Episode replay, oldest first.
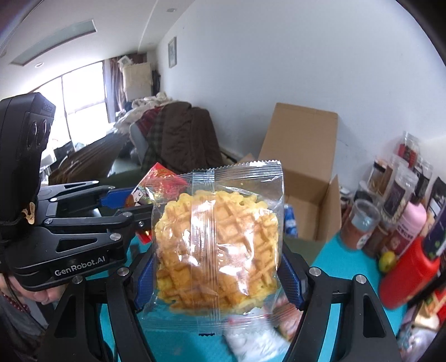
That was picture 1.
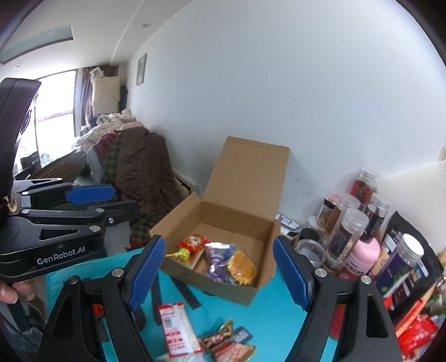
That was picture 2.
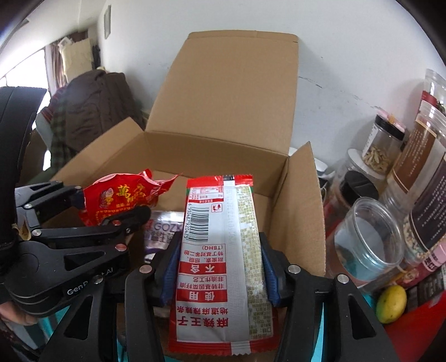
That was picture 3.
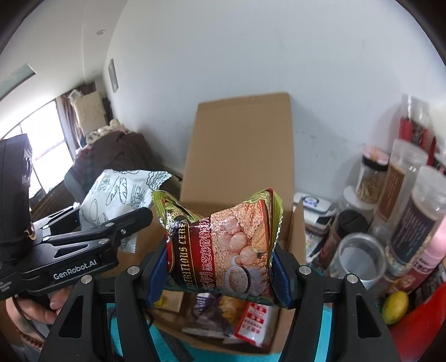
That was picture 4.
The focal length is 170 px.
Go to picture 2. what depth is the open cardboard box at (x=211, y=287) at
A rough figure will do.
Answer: 31 cm.
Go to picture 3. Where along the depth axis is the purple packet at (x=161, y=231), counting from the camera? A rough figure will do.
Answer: 18 cm.
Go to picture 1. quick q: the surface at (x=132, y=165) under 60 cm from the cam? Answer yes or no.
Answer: No.
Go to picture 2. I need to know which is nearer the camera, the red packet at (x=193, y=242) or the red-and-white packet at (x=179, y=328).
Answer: The red-and-white packet.
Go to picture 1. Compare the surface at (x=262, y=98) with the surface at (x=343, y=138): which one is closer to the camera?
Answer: The surface at (x=343, y=138).
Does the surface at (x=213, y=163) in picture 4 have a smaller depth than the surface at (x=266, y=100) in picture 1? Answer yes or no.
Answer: Yes.
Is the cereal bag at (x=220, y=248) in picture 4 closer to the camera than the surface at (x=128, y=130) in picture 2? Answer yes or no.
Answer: Yes.
